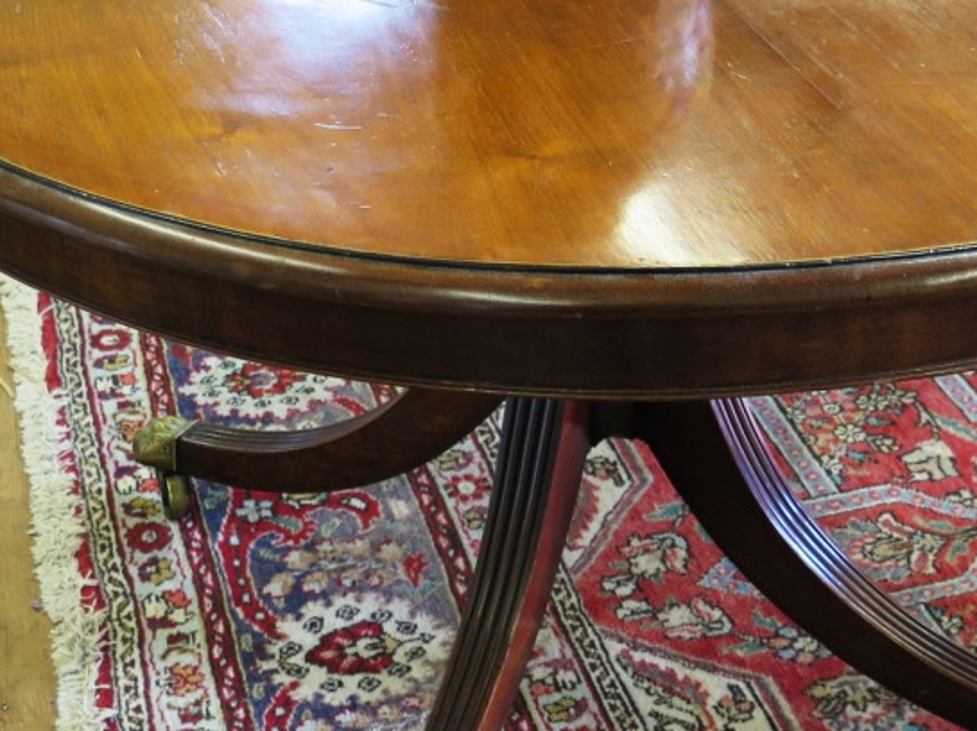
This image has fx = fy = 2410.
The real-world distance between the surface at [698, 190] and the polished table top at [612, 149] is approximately 0.07 metres.
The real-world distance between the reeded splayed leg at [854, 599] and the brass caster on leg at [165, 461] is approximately 0.67 metres.
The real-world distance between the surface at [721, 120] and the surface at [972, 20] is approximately 0.22 metres.
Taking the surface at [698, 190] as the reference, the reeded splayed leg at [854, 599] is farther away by 0.58 metres.
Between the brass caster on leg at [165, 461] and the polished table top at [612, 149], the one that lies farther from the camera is the brass caster on leg.
